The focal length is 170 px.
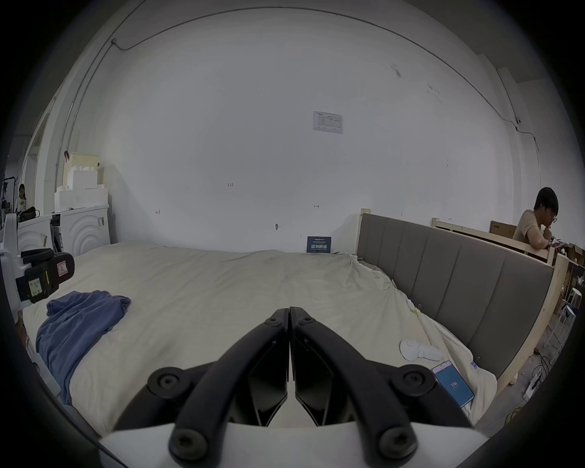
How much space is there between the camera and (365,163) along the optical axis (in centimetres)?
115.6

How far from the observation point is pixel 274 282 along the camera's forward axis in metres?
0.729

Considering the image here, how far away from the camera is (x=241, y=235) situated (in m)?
1.197

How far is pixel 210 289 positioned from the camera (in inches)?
24.36

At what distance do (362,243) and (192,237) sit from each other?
121.4 cm

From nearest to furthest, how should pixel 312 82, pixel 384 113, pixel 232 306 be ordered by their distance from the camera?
pixel 232 306 → pixel 312 82 → pixel 384 113

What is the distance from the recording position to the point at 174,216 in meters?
1.129

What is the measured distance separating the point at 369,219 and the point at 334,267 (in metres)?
0.384

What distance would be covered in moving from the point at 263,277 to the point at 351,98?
56.29 inches

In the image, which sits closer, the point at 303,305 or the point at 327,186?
the point at 303,305

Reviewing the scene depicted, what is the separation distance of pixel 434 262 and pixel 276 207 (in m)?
0.978

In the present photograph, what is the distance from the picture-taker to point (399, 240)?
683 mm

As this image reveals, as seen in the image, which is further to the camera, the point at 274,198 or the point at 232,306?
the point at 274,198

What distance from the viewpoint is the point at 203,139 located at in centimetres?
104.1

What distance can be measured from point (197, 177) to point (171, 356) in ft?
3.768

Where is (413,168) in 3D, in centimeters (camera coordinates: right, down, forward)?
(103.4, -56.2, 118.5)

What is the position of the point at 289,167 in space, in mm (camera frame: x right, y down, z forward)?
(-19, -460, 1133)

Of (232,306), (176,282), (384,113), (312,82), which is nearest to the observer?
(232,306)

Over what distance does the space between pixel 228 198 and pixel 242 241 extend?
1.046ft

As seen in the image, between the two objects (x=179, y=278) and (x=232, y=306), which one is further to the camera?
(x=179, y=278)

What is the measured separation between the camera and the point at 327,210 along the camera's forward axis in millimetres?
1208

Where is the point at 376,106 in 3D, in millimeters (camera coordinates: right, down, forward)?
(685, -1049, 1061)

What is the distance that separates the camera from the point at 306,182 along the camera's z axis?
1.160 meters
